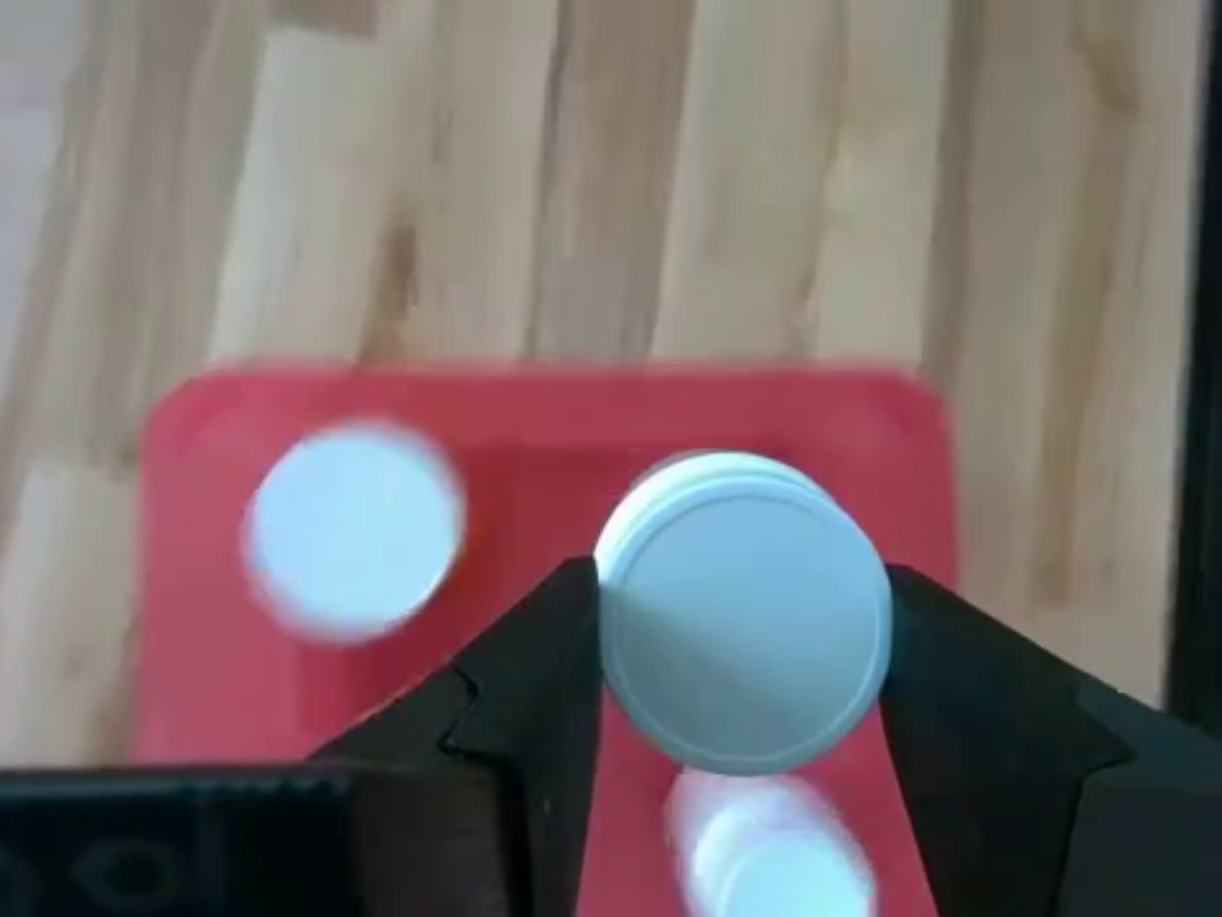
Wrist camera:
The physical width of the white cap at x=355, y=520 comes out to 1.9 inches.
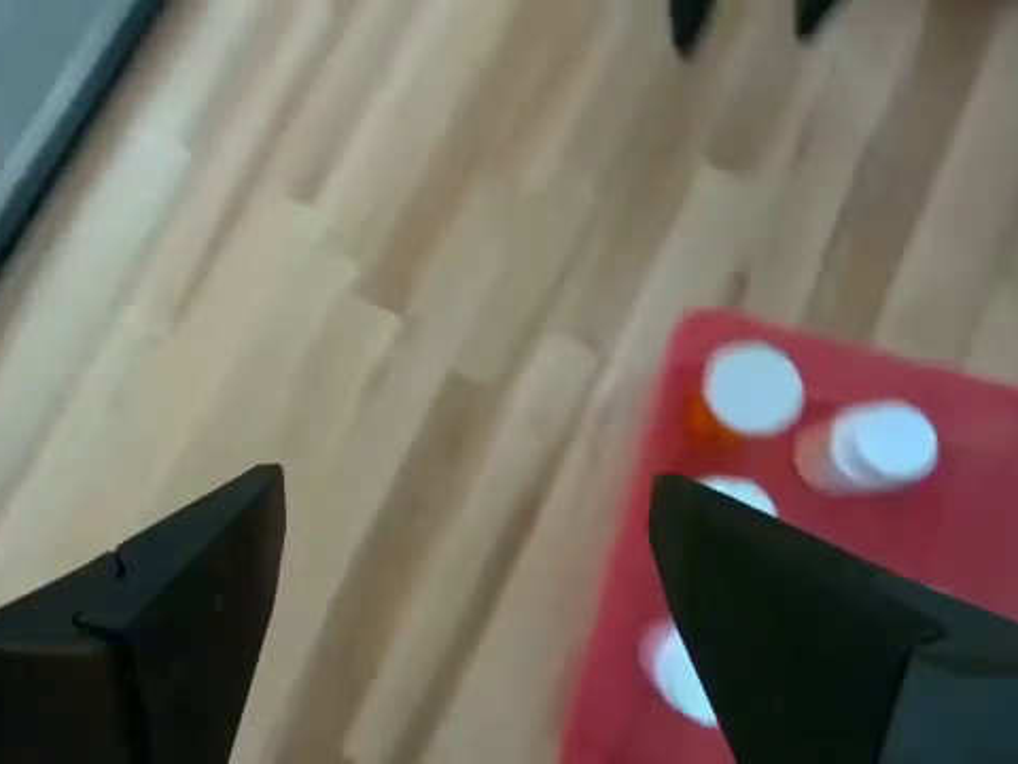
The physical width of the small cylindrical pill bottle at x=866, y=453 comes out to 1.8 inches.
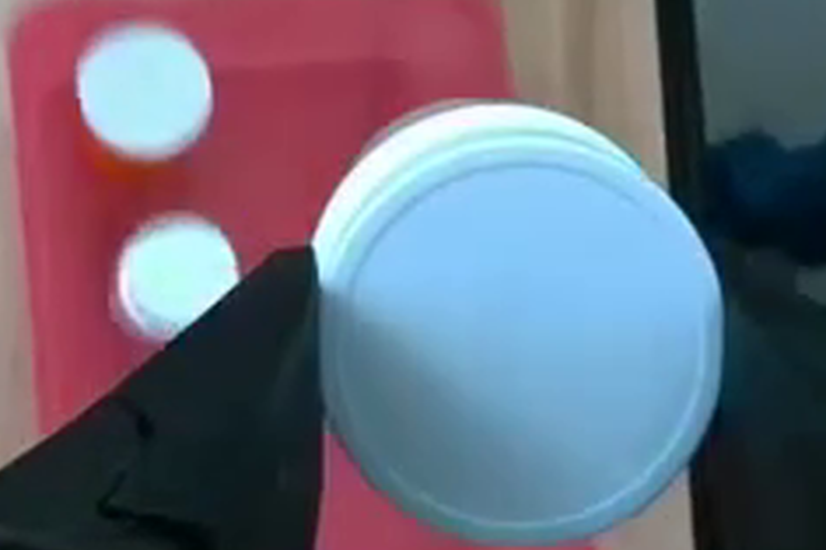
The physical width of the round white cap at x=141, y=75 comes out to 1.8 inches.
